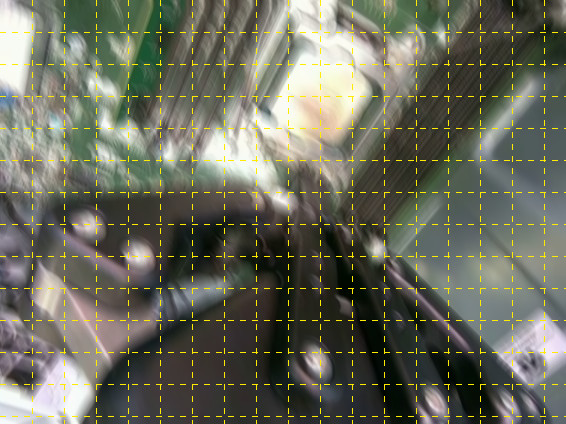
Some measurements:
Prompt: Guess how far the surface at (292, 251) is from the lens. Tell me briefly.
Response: Maybe 9.4cm.

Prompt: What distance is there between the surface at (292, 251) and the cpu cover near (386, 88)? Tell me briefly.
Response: Around 12.3cm, point to point.

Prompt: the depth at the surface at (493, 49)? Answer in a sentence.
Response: The depth is 17.3cm.

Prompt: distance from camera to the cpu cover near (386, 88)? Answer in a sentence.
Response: That's 17.9cm.

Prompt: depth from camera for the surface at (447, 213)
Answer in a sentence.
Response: That's 19.8cm.

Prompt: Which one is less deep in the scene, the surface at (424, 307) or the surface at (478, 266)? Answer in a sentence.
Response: The surface at (424, 307) is closer to the camera.

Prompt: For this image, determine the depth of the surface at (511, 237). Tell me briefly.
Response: About 15.2cm from the camera.

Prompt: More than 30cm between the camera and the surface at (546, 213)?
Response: Nope

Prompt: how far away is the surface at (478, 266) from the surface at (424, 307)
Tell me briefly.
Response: Close to 7.5cm.

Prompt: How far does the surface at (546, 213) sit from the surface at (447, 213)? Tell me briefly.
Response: Roughly 5.7cm.

